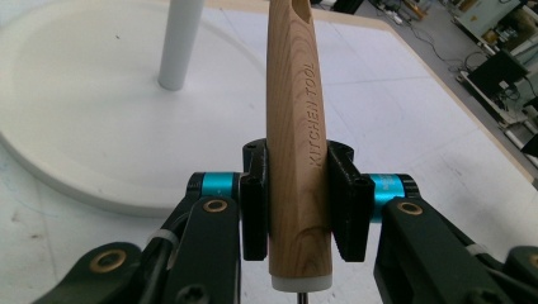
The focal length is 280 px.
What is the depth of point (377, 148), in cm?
30.7
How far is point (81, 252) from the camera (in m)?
0.14
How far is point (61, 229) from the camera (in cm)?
14.0
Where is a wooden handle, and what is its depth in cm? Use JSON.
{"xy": [300, 233], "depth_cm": 8.3}
